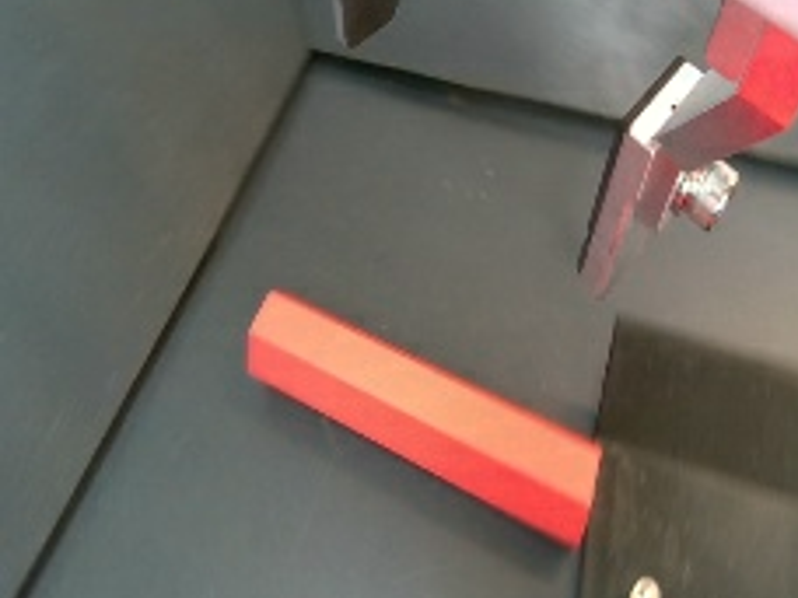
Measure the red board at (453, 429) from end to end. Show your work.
True span ≈ 14.7 cm
Opposite edges: (250, 329), (589, 497)
Apparent span = √((589 - 250)² + (497 - 329)²) = 378 px
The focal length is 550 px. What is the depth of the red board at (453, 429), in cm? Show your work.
Depth = focal length × true span / apparent span = 550 × 14.7 / 378 = 21.4 cm
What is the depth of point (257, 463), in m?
0.240
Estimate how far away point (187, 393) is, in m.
0.256
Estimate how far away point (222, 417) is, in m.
0.250
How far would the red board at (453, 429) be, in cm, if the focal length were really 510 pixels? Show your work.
Depth = focal length × true span / apparent span = 510 × 14.7 / 378 = 19.8 cm
